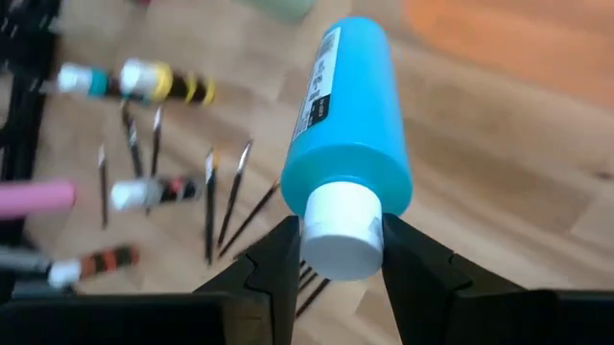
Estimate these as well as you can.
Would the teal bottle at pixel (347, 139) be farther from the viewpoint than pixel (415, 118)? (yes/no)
No
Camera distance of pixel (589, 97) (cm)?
Roughly 22.6 centimetres from the viewpoint.
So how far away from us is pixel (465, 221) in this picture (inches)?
The depth is 10.6 inches.
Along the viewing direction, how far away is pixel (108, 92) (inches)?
Estimated at 15.1 inches.
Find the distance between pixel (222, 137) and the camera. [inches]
Roughly 15.0 inches.
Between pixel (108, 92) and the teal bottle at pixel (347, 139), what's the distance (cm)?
roughly 39.5 centimetres
